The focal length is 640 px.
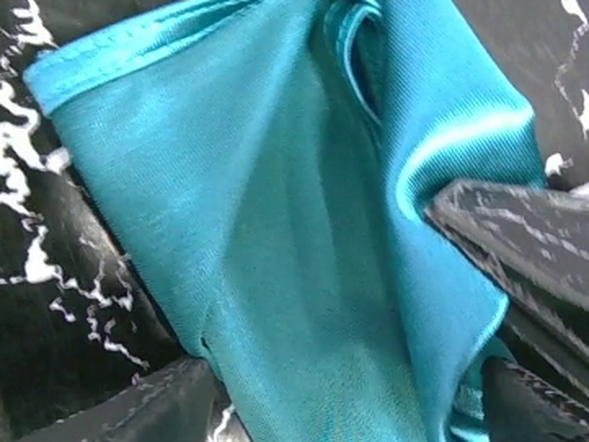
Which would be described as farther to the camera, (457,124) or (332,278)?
(332,278)

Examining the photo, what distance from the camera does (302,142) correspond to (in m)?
0.153

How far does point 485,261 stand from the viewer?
0.125 m

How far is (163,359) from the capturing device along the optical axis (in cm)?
14.9

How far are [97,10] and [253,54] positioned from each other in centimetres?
3.3

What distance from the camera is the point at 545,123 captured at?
0.609 feet

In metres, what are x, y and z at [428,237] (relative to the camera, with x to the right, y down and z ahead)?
(0.028, 0.004, 0.133)

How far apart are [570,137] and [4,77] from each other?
15.1 cm

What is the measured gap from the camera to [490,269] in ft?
0.409

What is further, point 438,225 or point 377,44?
point 377,44

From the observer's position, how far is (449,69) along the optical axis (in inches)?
5.36

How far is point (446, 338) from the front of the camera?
0.132 m

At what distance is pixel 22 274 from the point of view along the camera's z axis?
138 mm

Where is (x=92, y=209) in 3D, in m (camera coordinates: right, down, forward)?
(-0.043, -0.002, 0.142)

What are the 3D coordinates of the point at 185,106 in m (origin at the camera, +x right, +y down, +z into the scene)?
(-0.023, -0.024, 0.143)

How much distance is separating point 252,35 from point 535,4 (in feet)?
0.287

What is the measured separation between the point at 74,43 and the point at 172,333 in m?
0.065

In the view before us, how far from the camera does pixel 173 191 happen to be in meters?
0.142

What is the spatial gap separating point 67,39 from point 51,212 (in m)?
0.035

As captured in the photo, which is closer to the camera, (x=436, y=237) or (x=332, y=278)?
(x=436, y=237)

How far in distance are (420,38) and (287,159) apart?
0.040m
